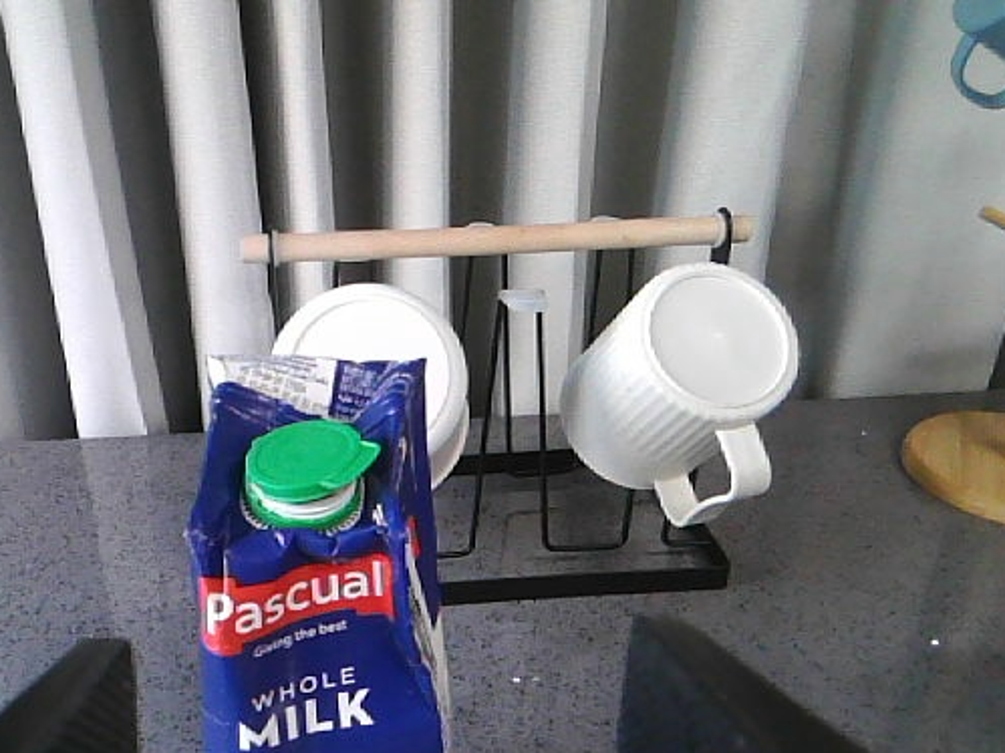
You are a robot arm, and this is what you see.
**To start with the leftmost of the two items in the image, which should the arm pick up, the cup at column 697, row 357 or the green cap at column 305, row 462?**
The green cap.

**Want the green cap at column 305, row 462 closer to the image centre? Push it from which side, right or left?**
Left.

